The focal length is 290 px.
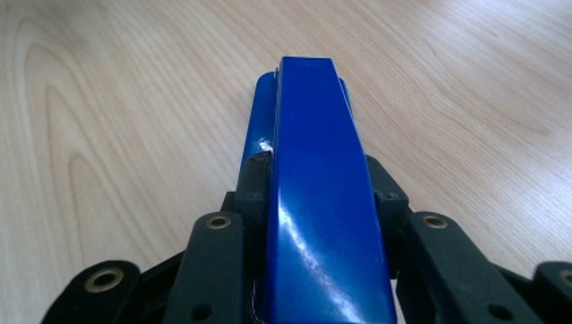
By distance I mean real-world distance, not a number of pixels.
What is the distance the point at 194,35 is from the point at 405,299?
0.18 metres

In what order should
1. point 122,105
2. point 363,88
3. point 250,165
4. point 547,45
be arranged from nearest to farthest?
1. point 250,165
2. point 122,105
3. point 363,88
4. point 547,45

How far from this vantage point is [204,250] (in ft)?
0.20

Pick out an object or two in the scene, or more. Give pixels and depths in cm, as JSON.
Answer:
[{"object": "stapler", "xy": [317, 196], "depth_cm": 7.3}]

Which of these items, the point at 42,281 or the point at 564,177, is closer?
the point at 42,281

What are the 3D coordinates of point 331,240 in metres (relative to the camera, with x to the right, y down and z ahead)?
(0.010, 0.018, 0.066)

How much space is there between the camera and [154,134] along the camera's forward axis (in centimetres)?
14.4

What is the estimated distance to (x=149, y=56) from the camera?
173 mm

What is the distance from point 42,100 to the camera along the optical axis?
0.487ft

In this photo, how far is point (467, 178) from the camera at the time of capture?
0.15 meters

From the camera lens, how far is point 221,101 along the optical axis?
0.16 metres

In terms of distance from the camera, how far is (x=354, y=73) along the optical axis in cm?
18.1

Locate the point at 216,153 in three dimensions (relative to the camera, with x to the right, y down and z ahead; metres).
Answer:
(-0.033, -0.004, 0.141)

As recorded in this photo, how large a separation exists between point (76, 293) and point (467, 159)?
169 mm

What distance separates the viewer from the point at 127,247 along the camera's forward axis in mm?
114

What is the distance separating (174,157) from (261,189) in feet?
0.25

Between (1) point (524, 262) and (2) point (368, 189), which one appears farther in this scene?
(1) point (524, 262)

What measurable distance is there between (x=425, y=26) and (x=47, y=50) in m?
0.25
